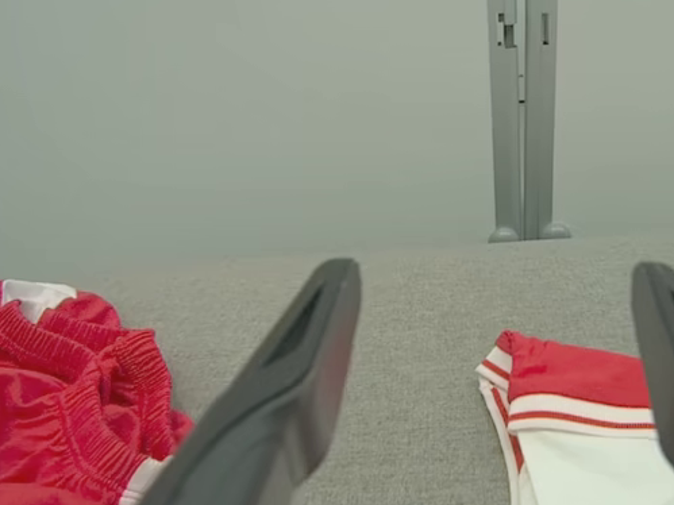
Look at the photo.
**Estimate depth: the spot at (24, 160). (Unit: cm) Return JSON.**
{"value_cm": 84.7}

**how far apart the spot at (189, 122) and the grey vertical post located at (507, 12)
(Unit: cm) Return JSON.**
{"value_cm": 38.3}

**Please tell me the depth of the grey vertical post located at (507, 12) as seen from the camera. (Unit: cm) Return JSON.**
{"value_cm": 71.0}

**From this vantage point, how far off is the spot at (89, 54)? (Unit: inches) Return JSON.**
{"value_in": 30.9}

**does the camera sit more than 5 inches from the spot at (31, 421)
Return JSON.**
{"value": true}

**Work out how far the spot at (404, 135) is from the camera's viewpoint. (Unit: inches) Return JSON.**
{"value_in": 30.8}

